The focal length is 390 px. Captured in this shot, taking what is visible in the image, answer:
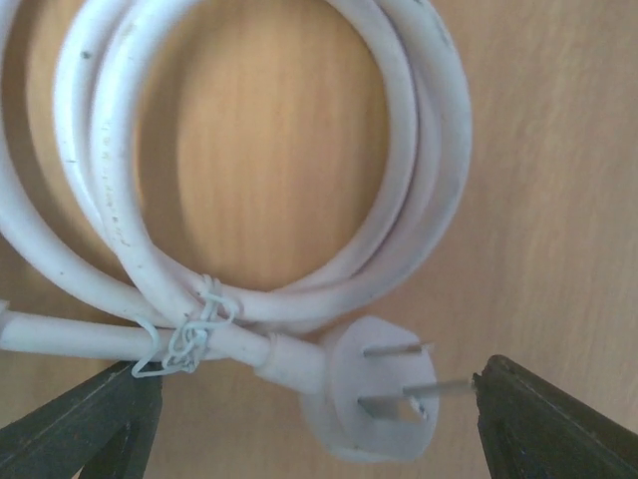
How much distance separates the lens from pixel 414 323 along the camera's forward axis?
0.419 feet

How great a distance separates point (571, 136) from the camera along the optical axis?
13.5 cm

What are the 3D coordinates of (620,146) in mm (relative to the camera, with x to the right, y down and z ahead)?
(114, -34, 146)

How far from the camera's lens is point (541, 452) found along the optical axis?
0.068 m

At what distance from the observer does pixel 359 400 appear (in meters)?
0.092

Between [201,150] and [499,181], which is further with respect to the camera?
[499,181]

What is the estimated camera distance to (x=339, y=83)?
99 millimetres

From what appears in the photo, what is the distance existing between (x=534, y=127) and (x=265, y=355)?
111 mm

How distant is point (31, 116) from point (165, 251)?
3.8 cm

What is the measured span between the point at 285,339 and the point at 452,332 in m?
0.071

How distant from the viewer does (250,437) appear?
0.115m

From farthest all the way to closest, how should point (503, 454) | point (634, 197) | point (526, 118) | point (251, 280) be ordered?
point (634, 197) → point (526, 118) → point (251, 280) → point (503, 454)

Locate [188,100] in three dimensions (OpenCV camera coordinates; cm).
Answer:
(-2.8, -3.0, 8.7)

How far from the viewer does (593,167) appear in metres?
0.143

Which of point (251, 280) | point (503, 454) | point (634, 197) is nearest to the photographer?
point (503, 454)

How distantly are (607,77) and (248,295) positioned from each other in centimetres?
14.2

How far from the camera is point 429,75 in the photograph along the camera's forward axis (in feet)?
0.325

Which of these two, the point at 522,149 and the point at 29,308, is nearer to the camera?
the point at 29,308

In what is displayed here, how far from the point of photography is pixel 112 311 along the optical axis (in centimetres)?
8.5

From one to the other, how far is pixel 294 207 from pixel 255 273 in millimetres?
20

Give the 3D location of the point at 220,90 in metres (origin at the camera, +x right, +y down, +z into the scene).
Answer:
(-0.022, -0.033, 0.089)

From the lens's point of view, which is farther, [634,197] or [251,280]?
[634,197]

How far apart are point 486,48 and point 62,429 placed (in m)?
0.134
